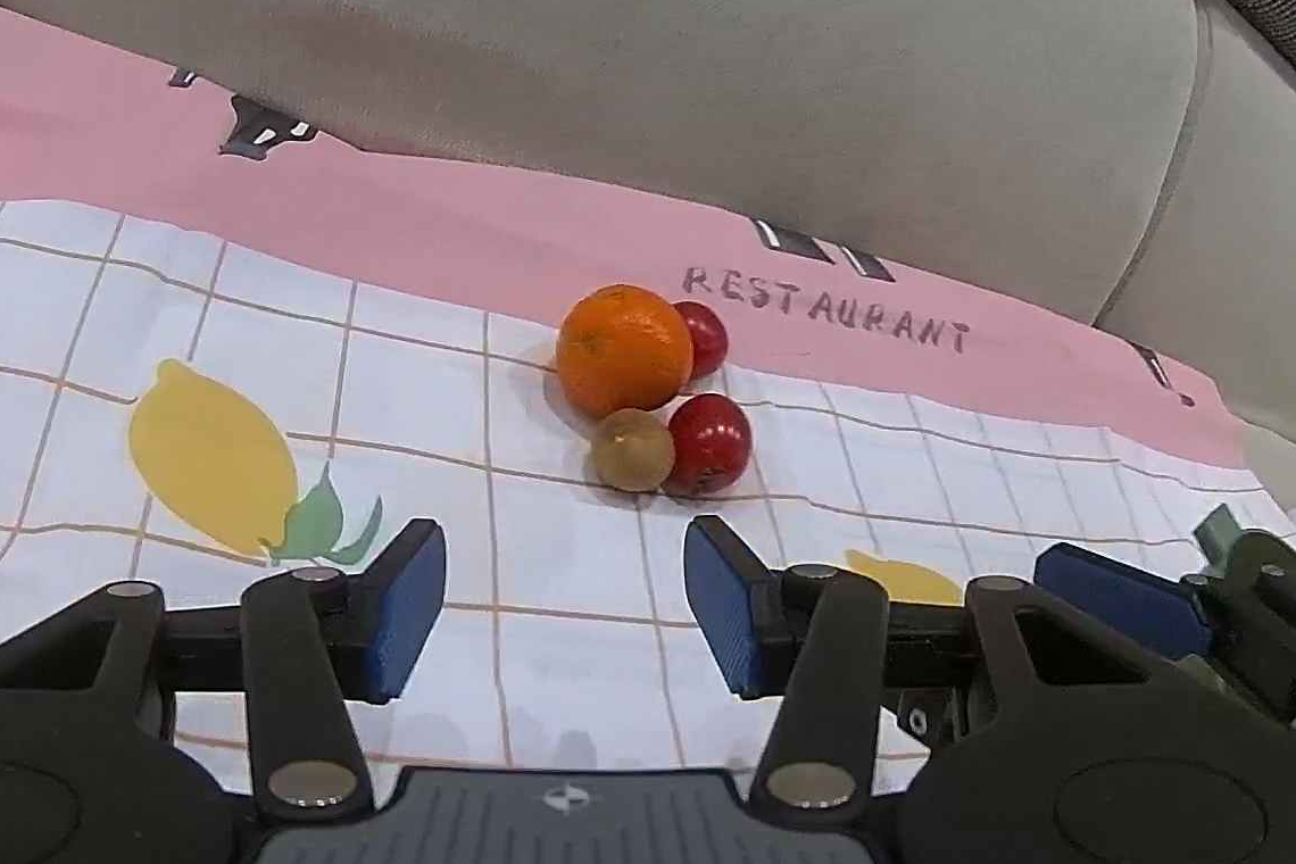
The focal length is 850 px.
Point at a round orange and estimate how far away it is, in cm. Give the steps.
Position in the image: (626, 348)
Endpoints: (555, 361), (690, 337)
Apparent size = √((690 - 555)² + (361 - 337)²) = 137 px
Real size ≈ 4.5 cm
Depth = focal length · real size / apparent size = 850 · 4.5 / 137 = 27.9 cm
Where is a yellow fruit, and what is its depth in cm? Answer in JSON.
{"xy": [209, 456], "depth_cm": 22.1}
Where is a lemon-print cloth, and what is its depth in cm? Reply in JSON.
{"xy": [21, 317], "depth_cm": 22.4}
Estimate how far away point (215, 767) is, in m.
0.163
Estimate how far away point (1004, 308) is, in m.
0.453
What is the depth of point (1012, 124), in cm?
43.4
